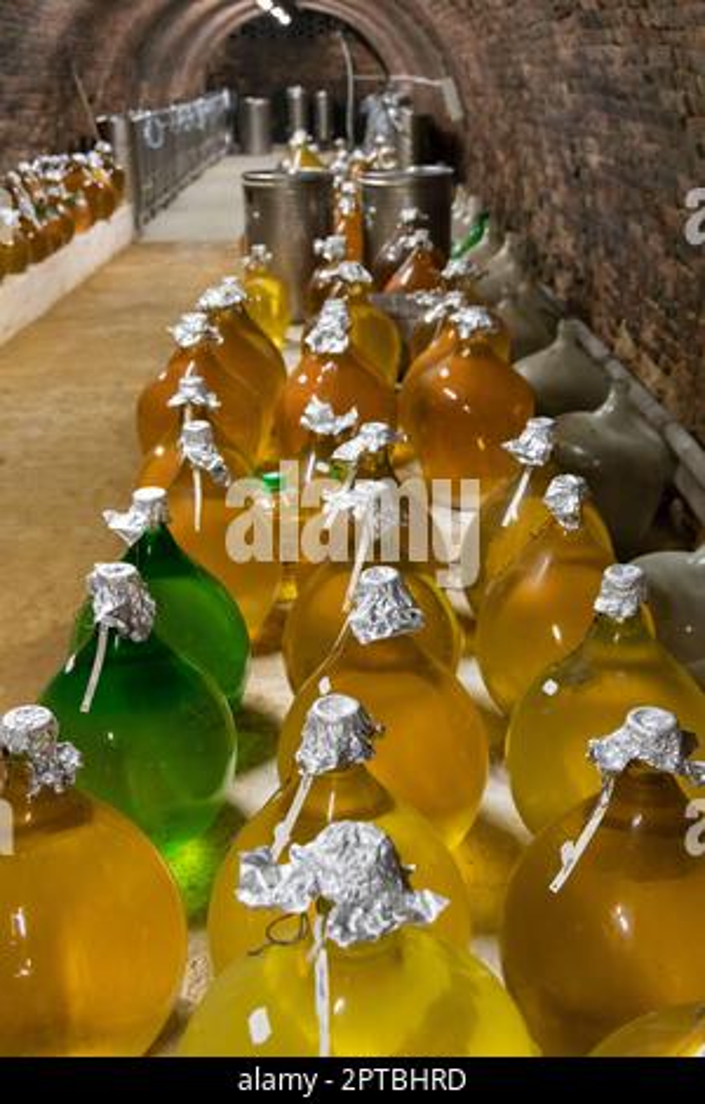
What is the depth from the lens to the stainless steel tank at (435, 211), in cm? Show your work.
Opposite edges: (374, 171), (373, 268)
Physical size across the line of sight ≈ 31.8 cm
Size in the image = √((374 - 373)² + (268 - 171)²) = 97 px
Focal length ≈ 1320 px
Distance from the camera = focal length · physical size / size in the image = 1320 · 31.8 / 97 = 432.7 cm
